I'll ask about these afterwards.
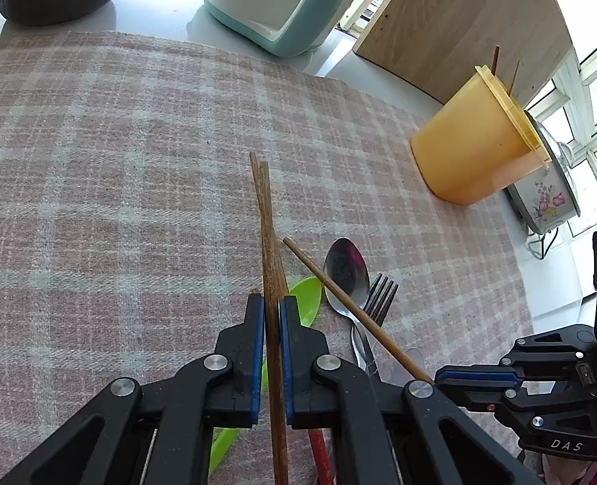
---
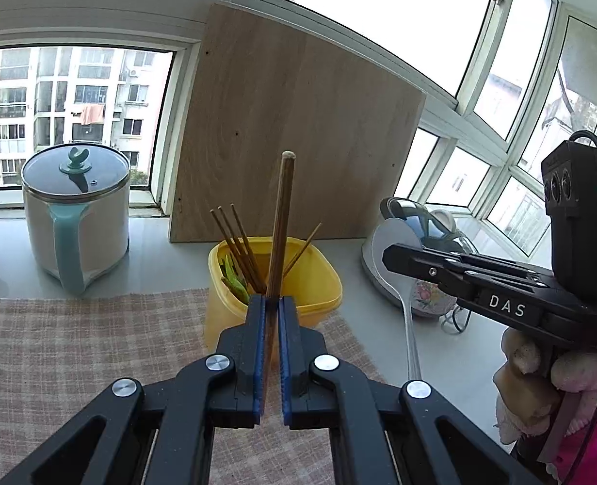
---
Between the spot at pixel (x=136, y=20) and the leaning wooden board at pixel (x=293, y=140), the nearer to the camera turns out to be the spot at pixel (x=136, y=20).
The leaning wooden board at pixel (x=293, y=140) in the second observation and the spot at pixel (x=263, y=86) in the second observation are 120 mm apart.
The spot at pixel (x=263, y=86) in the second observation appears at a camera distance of 439 mm.
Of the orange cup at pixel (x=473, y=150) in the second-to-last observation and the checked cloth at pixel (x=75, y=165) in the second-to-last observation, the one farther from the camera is the orange cup.
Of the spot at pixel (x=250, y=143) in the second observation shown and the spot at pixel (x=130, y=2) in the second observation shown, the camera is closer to the spot at pixel (x=130, y=2) in the second observation shown.
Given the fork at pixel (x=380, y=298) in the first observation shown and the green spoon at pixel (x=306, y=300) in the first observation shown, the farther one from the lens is the fork.
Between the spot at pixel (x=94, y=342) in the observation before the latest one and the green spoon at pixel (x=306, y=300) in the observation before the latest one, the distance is 120 mm.
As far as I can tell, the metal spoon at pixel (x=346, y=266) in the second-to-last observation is 196 mm from the camera.
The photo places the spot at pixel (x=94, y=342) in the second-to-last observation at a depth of 113 mm.
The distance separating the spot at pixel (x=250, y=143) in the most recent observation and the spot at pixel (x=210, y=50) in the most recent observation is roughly 174 mm.
